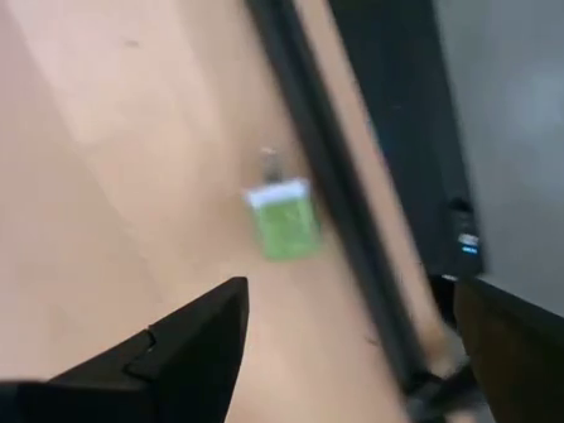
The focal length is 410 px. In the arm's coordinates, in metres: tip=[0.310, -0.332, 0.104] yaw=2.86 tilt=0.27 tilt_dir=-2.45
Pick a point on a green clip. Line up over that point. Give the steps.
Green clip: pixel (284, 217)
Where the gripper would land: (312, 239)
Gap right in the image ≈ -0.013 m
Gap up in the image ≈ 0.011 m
Image right, in the arm's axes = (cos(yaw), sin(yaw)) = (cos(2.86), sin(2.86)) = (-0.961, 0.278)
Image up, in the arm's axes = (-sin(yaw), cos(yaw)) = (-0.278, -0.961)
Move = gap right × image right + gap up × image up = -0.013 × (-0.961, 0.278) + 0.011 × (-0.278, -0.961) = (0.009, -0.014) m
Target = tip + move = (0.310, -0.332) + (0.009, -0.014) = (0.319, -0.346) m
Length of the move = √(0.009² + (-0.014)²) = 0.017 m
Lined up already (within 0.02 m)? 0.017 < 0.02, so yes
